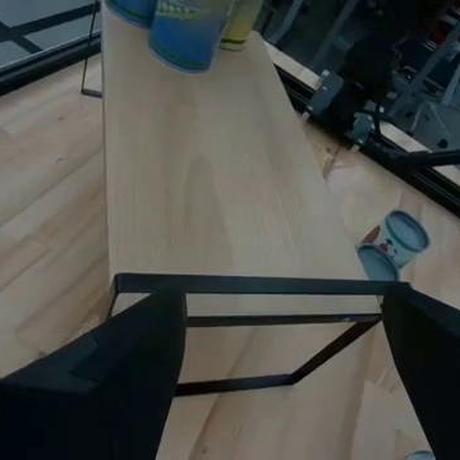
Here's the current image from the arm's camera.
### Suppose the grey-blue lid at (381, 268) gets towed away from the blue can at (191, 19). Which side of the grey-blue lid at (381, 268) is at the front, left or right?
right

### If the image were flipped left-to-right, on which side of the blue can at (191, 19) would the grey-blue lid at (381, 268) be, left or right?
left

### Does a band rising from the image's bottom edge touch the blue can at (191, 19) before it touches the grey-blue lid at (381, 268)?
no

